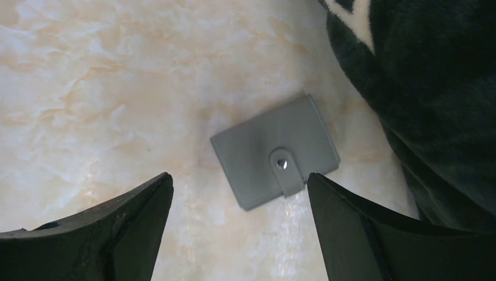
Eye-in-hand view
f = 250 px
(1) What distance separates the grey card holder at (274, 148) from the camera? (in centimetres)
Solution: approx. 23.3 cm
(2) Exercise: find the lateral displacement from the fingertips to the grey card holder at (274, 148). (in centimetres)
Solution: right by 2.8 cm
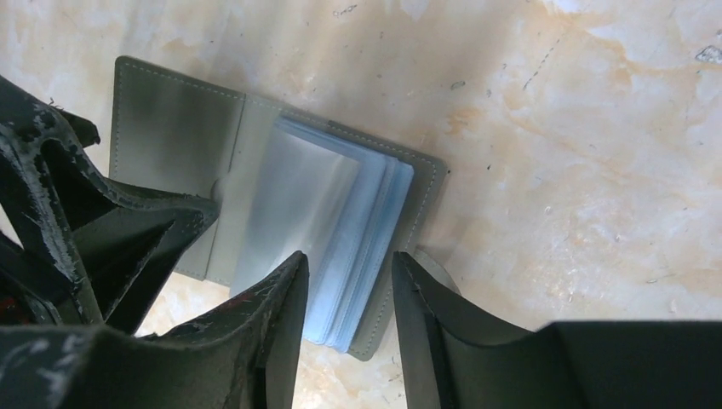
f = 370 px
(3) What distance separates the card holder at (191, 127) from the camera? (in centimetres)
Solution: approx. 19.5 cm
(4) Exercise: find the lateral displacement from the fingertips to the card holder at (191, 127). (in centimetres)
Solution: left by 8.6 cm
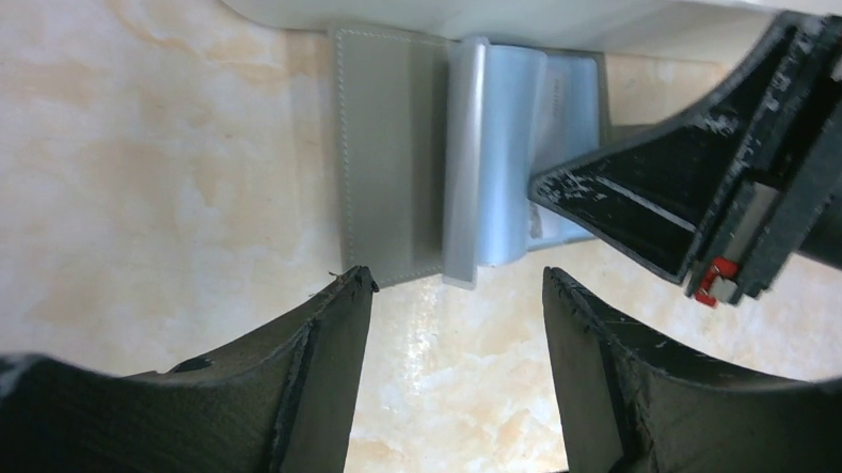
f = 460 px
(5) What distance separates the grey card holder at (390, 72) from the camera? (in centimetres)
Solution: approx. 18.4 cm
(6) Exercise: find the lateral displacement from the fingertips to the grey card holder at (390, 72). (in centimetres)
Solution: left by 2.6 cm
